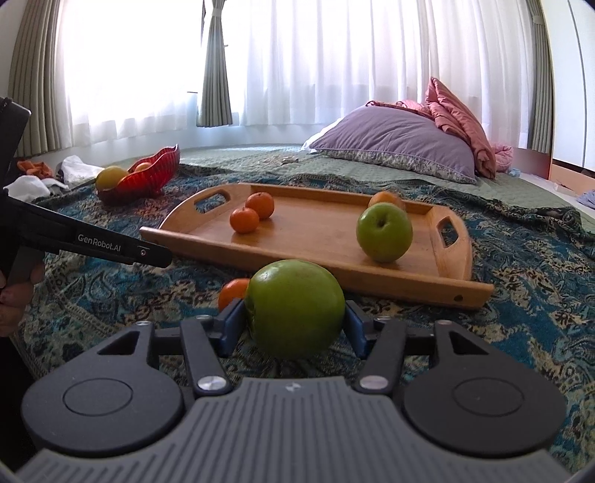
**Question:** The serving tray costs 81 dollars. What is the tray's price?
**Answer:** 81 dollars

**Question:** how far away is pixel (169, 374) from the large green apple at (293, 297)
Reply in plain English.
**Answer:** Straight-line distance, the large green apple at (293, 297) to pixel (169, 374): 97 mm.

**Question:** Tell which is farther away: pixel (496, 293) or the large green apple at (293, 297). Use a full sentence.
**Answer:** Looking at pixel (496, 293) and the large green apple at (293, 297), the one further back is pixel (496, 293).

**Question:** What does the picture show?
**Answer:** A gripper holds a round green fruit in front of a tray with more fruit, on a patterned cloth in a bright room with curtained windows.

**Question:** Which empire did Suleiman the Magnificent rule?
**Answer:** He ruled the Ottoman Empire.

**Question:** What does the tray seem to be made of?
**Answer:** Wood

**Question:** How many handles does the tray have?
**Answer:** The tray has two handles.

